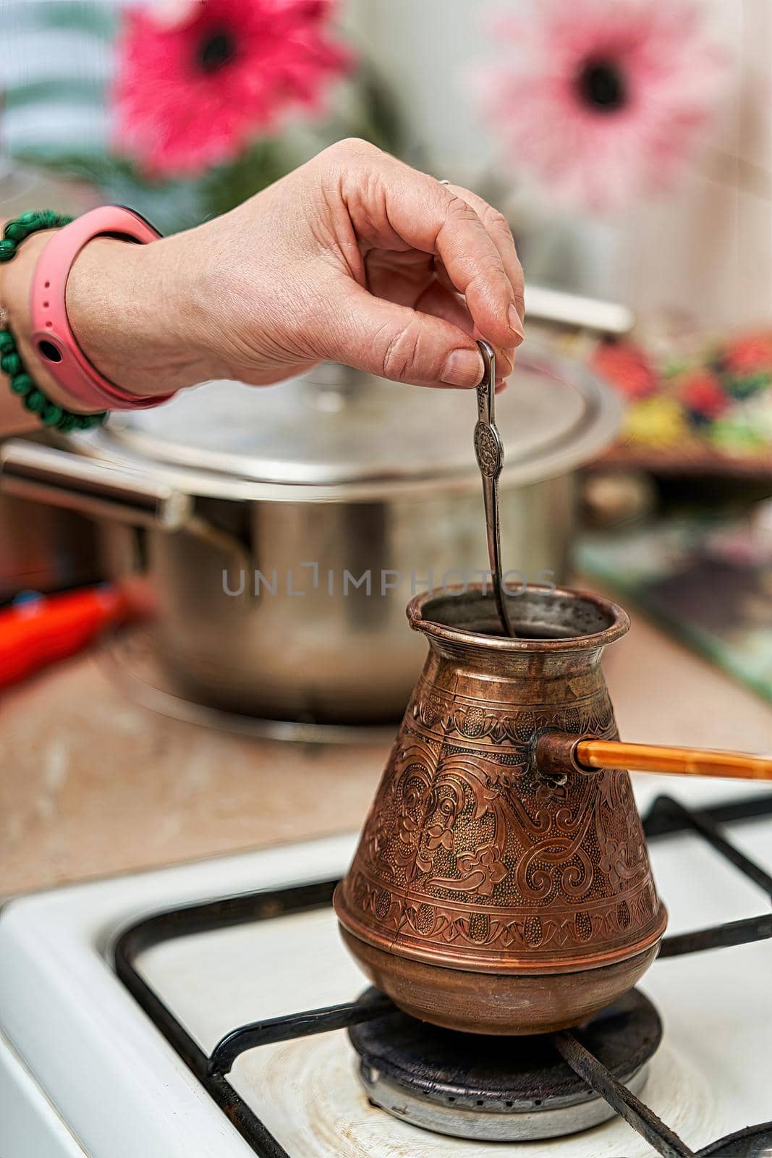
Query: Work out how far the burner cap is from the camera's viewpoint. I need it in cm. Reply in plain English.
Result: Around 58.7 cm.
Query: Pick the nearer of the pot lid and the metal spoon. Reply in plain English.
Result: The metal spoon is in front.
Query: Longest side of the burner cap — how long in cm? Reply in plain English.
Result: Somewhere around 7.9 cm.
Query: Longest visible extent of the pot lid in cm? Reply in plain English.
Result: Roughly 20.5 cm at its longest.
